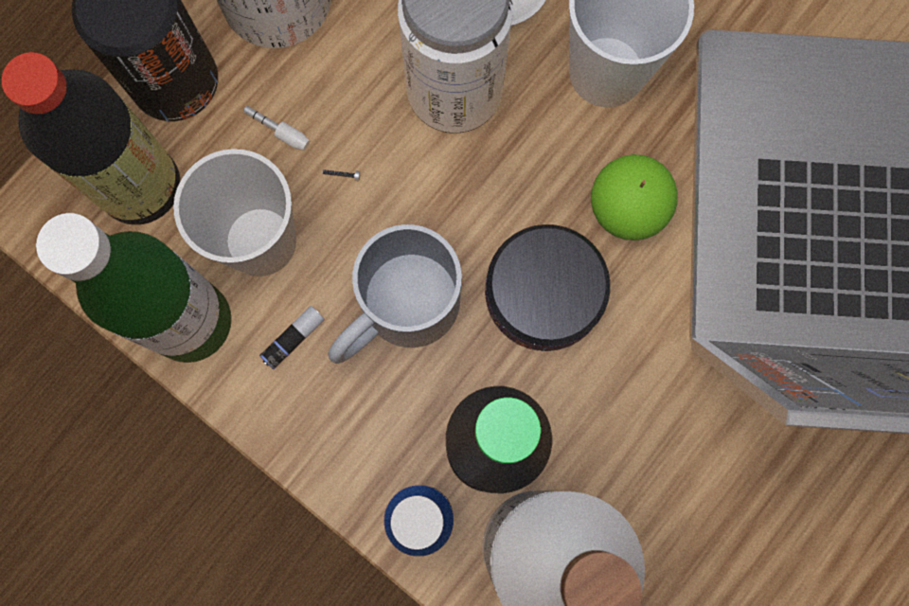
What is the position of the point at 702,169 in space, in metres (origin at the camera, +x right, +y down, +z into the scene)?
(0.178, -0.095, 0.725)

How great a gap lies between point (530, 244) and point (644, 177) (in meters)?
0.088

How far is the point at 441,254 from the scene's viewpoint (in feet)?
2.235

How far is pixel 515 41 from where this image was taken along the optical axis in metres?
0.755

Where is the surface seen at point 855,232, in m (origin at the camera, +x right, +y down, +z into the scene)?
(0.284, -0.050, 0.716)

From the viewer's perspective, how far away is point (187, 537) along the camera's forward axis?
4.543 feet

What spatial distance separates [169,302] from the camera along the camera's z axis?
57.4cm

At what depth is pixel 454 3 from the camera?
0.600 metres

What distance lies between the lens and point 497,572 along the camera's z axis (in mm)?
502

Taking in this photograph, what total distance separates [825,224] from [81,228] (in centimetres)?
49.9

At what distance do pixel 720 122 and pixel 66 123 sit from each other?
44.3cm

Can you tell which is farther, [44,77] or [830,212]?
[830,212]

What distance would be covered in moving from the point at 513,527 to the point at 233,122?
39.3 cm

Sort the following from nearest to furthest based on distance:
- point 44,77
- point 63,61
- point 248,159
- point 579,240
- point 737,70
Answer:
point 44,77 → point 248,159 → point 579,240 → point 737,70 → point 63,61

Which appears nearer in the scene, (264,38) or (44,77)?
(44,77)

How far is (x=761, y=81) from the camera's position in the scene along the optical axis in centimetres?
73.7

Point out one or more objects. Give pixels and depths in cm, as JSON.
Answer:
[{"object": "can", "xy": [546, 287], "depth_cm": 68.6}, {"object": "plug", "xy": [280, 130], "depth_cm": 72.9}]

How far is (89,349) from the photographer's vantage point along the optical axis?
4.694ft
